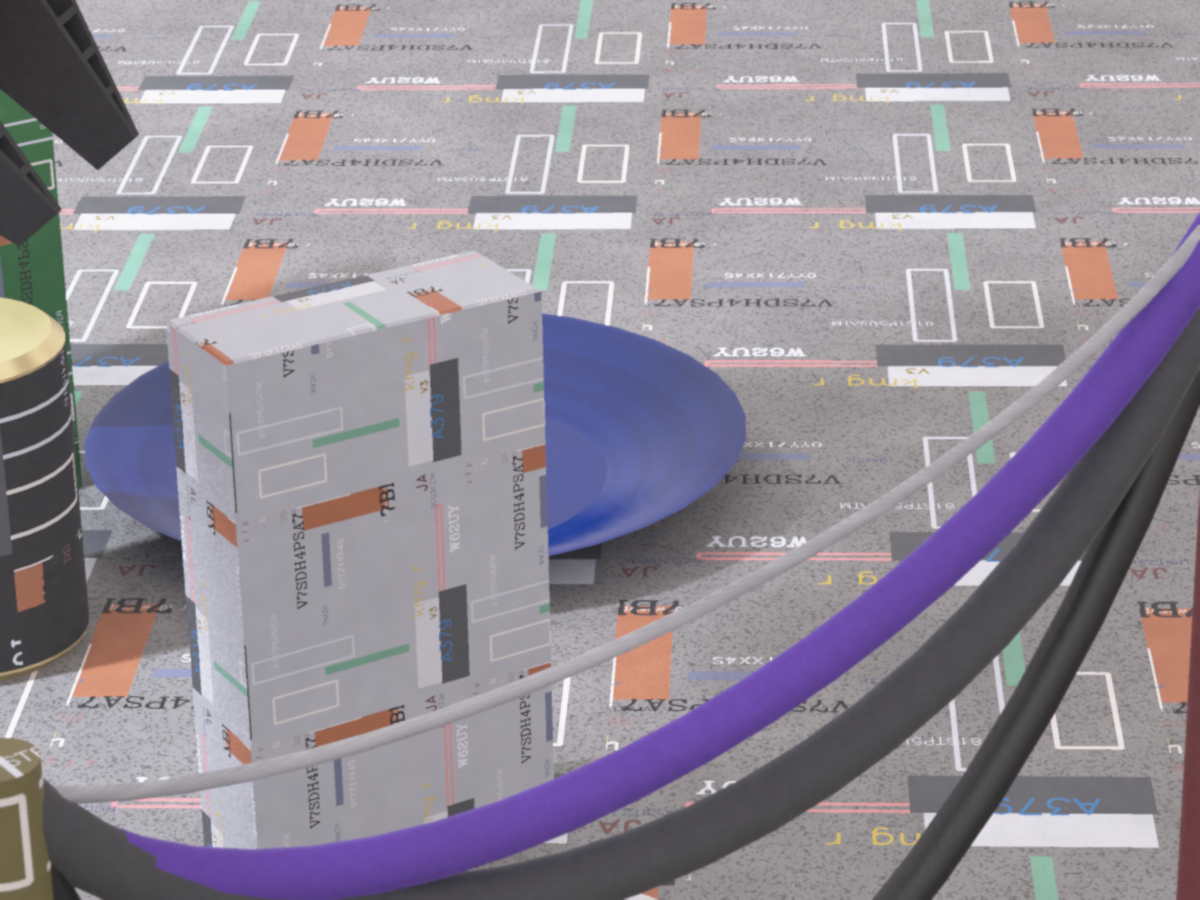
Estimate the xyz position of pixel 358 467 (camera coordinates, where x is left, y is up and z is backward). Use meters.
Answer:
(0.067, -0.005, -0.973)

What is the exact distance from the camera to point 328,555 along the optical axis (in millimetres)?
978

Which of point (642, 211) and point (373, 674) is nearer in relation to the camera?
point (373, 674)

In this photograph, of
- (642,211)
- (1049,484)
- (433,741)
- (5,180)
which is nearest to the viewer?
(1049,484)

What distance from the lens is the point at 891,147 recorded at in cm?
161.3

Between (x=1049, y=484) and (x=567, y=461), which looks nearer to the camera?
(x=1049, y=484)

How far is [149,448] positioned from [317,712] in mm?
305

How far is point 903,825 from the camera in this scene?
1049mm

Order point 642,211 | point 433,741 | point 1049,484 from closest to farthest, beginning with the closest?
point 1049,484 → point 433,741 → point 642,211

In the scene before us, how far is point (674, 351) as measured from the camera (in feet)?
4.38

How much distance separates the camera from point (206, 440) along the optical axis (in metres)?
0.96

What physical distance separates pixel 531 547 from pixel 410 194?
22.57 inches

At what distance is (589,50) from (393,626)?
800 millimetres

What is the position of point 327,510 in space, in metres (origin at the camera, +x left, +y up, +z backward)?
(0.075, -0.017, -0.973)

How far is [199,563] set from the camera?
3.243 feet

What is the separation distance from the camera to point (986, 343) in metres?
1.39

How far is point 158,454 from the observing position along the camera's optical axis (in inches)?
50.24

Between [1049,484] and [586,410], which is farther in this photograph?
[586,410]

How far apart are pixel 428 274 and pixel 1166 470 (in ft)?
1.08

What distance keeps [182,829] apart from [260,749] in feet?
0.26

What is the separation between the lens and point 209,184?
5.194 ft

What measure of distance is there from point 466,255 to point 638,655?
0.641 ft

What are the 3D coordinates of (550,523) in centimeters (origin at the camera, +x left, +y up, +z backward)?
(1.7, -2.6, -123.8)
